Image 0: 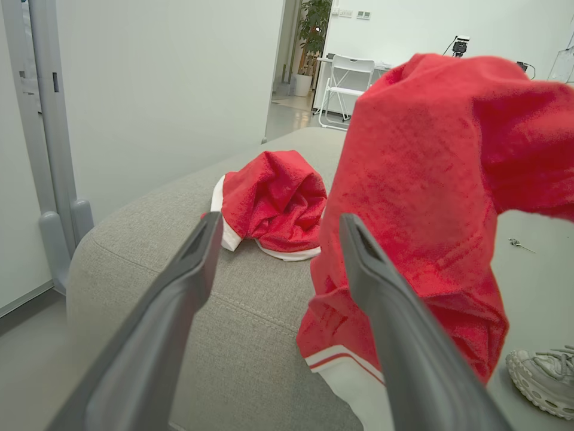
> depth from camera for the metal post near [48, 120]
508mm from the camera.
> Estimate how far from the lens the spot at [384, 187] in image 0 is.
It's 159mm away.
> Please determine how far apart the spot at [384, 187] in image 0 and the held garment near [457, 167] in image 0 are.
They're about 35mm apart.
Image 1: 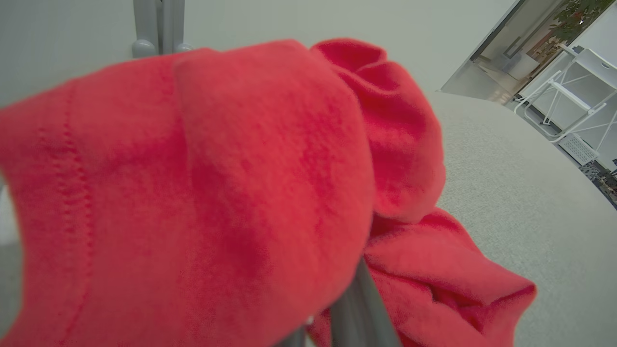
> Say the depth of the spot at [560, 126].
Somewhere near 2441mm.
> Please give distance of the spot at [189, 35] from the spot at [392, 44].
approx 537mm
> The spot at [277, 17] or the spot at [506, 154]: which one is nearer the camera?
The spot at [506, 154], by the look of it.
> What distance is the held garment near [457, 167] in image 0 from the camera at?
142mm.
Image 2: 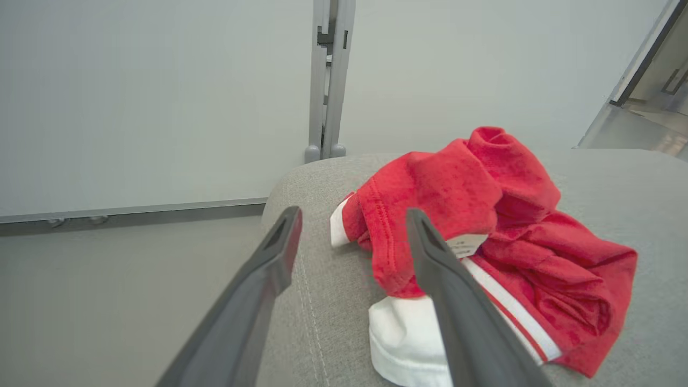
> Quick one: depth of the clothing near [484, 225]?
It's about 164mm away.
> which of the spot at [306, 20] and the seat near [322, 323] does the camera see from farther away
The spot at [306, 20], it's more distant.
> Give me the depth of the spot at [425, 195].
191mm from the camera.
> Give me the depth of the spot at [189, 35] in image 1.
458mm from the camera.
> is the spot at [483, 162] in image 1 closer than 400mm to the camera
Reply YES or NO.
YES
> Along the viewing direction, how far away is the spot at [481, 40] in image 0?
I'd say 3039mm.
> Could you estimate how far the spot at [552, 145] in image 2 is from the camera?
Maybe 960mm.
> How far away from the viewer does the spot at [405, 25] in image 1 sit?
I'd estimate 643mm.
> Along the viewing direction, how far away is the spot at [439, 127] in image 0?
Close to 142mm.
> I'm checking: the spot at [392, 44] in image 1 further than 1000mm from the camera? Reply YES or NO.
NO
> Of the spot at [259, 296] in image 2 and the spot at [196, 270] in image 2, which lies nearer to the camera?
The spot at [259, 296] in image 2 is closest.
